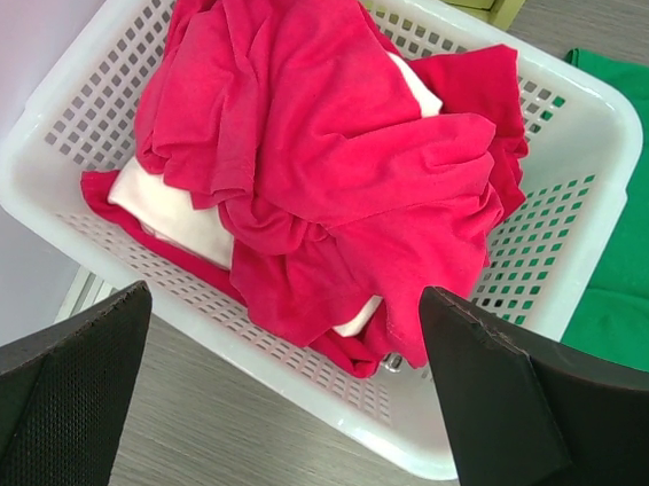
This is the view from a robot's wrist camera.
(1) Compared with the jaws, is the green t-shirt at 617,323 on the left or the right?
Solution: Easy: right.
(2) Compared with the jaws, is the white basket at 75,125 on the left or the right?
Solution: Easy: left.
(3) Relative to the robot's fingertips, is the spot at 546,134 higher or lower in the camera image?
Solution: In the camera image, the spot at 546,134 appears higher than the robot's fingertips.
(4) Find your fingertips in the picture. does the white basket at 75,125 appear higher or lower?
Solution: The white basket at 75,125 is higher in the picture.
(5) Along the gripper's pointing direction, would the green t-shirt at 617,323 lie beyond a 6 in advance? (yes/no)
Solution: No.
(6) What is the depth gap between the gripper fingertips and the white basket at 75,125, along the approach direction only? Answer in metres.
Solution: It's 0.182 m.
